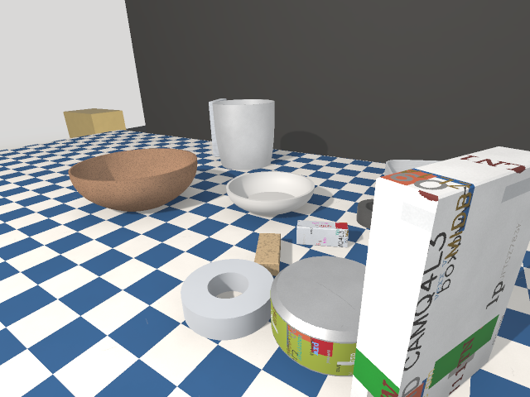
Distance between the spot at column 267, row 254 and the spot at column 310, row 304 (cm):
9.9
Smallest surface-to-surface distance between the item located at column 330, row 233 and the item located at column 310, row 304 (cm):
6.9
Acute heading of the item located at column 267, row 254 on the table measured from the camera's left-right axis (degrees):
86
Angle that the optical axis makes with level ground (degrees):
22
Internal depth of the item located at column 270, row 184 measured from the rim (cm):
2.5
